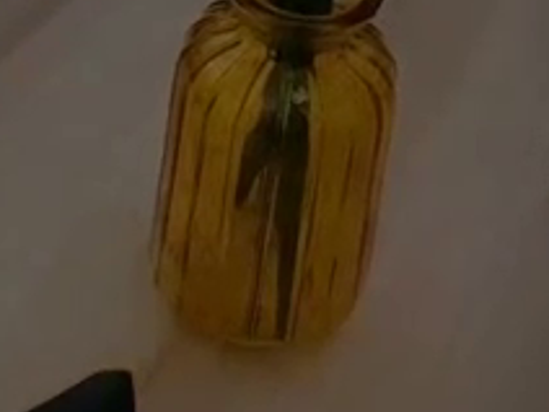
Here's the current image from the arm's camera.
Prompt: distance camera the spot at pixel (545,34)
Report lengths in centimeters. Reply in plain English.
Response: Around 37.5 cm.

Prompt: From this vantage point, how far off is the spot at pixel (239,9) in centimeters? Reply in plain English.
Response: It's roughly 19.4 cm from the lens.

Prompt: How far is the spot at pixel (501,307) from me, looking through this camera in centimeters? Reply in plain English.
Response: About 27.5 cm from the camera.

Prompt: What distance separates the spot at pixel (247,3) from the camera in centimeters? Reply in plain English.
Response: Roughly 19.1 cm.

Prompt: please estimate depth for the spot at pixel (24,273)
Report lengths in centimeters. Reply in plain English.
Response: The depth is 26.4 cm.

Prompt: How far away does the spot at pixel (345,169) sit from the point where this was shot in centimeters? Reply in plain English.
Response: Depth: 21.4 cm.

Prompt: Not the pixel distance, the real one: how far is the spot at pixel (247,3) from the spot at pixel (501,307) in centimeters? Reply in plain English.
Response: I'd say 14.1 cm.

